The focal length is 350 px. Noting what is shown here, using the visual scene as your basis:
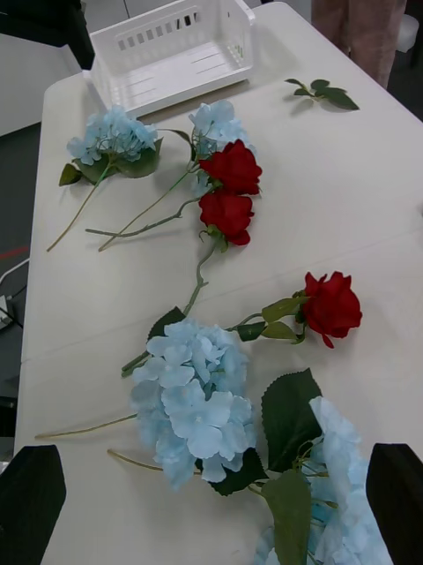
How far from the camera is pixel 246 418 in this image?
355mm

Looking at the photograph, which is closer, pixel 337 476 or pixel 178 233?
pixel 337 476

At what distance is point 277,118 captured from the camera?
67.9 cm

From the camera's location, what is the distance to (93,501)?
1.250 feet

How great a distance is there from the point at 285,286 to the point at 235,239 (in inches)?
4.00

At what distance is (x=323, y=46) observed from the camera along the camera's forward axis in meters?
0.78

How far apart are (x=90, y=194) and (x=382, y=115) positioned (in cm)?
56.4

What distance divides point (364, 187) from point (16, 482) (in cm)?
57.3

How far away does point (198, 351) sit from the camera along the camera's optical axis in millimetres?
350

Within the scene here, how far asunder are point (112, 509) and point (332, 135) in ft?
2.14

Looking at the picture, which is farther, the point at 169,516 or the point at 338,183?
the point at 338,183

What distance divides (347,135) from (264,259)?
0.30 meters

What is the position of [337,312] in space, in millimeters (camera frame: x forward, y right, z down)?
(374, 142, 31)

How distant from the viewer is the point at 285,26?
87.4cm

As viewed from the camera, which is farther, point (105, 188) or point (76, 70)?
point (76, 70)

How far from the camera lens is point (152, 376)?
343 millimetres

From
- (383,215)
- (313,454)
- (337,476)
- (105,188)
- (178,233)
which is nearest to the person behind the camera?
(337,476)

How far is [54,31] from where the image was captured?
13.64 inches

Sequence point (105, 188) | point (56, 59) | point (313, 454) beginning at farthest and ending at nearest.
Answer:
point (56, 59), point (105, 188), point (313, 454)

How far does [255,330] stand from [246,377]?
0.07 meters

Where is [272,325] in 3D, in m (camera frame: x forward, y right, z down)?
(0.416, 0.079, 0.050)

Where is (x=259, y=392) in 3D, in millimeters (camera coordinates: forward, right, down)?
(405, 61, 127)

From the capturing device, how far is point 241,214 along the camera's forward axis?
0.49 metres
